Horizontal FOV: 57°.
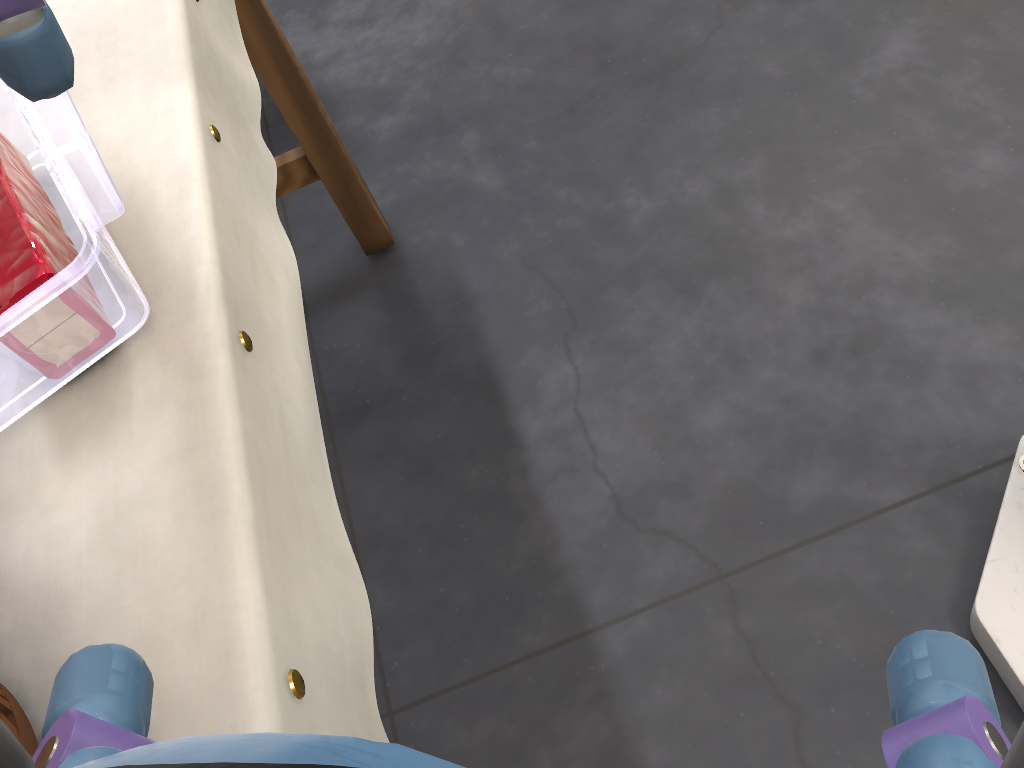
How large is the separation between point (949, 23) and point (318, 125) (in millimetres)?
960

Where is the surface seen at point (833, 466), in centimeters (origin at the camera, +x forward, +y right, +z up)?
(106.6, 36.7, -9.4)

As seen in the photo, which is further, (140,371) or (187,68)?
(187,68)

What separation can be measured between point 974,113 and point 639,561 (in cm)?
80.2

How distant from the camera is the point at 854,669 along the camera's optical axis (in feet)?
3.074

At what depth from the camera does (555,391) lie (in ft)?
4.055

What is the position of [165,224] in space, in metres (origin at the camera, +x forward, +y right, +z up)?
(0.407, -0.151, 0.070)

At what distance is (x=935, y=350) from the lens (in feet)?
3.652

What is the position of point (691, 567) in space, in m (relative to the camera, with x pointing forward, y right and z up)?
(1.046, 0.201, -0.205)

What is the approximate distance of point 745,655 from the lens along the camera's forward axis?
0.975 metres

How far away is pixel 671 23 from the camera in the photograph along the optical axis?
1.610 meters

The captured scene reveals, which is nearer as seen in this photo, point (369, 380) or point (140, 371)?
point (140, 371)

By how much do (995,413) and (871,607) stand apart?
0.898 feet

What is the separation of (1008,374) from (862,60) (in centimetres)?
60.2

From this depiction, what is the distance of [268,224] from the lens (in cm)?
50.2

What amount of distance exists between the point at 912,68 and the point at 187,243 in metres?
1.299

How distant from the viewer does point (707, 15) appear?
1595 mm

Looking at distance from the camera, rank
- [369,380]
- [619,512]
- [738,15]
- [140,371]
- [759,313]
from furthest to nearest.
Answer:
1. [738,15]
2. [369,380]
3. [759,313]
4. [619,512]
5. [140,371]

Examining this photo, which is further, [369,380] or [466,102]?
[466,102]

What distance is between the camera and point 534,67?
1.649m

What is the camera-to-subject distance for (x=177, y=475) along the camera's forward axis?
0.322 metres

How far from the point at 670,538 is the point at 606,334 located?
31.7 cm

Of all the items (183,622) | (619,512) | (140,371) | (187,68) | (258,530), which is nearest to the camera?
(183,622)
